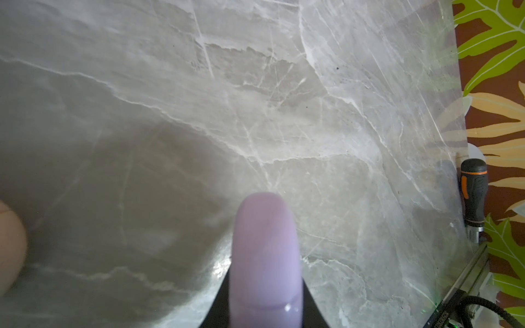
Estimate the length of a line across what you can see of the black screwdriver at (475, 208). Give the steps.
Real size: about 16.6 cm
Opposite edges: (473, 158), (477, 243)
Size in pixels = sqrt((477 - 473)^2 + (243 - 158)^2) = 85 px
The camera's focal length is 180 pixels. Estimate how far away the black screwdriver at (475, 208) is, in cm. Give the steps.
Depth = focal length * real size / size in pixels = 180 * 16.6 / 85 = 35.2 cm
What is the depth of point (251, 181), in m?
0.134
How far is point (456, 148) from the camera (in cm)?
36.2
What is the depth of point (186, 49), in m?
0.116
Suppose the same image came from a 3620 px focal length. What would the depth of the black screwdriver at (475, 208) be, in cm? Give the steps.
Depth = focal length * real size / size in pixels = 3620 * 16.6 / 85 = 707.0 cm
